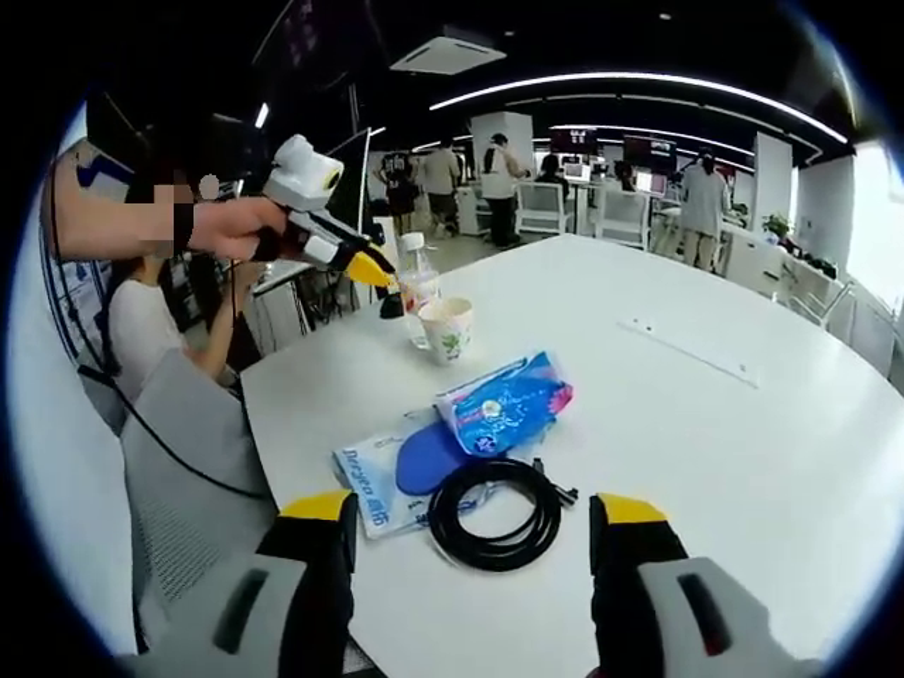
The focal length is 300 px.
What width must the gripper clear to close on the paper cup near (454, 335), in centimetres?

Just about 6.4 cm.

